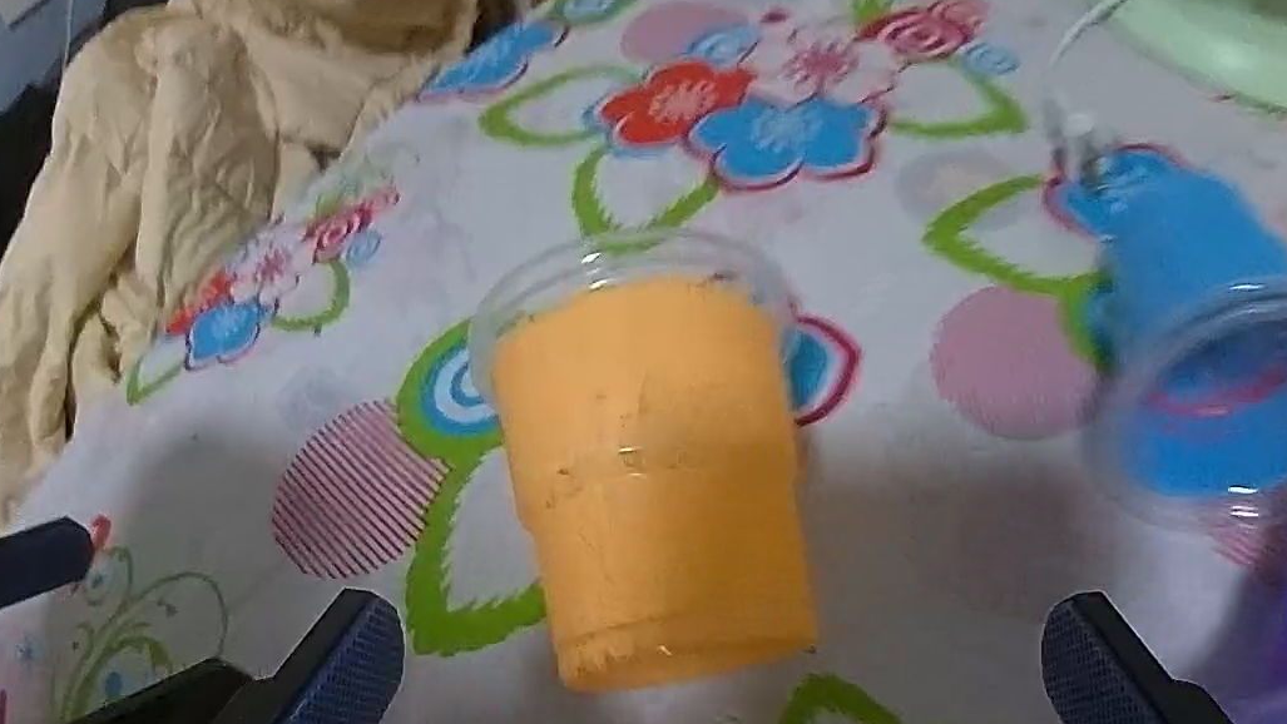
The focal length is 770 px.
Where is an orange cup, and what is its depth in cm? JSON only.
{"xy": [625, 361], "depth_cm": 14.5}
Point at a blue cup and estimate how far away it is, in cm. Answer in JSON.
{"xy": [1238, 361], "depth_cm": 19.3}
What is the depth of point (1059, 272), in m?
0.236
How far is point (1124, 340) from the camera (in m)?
0.169
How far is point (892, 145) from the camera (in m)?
0.283
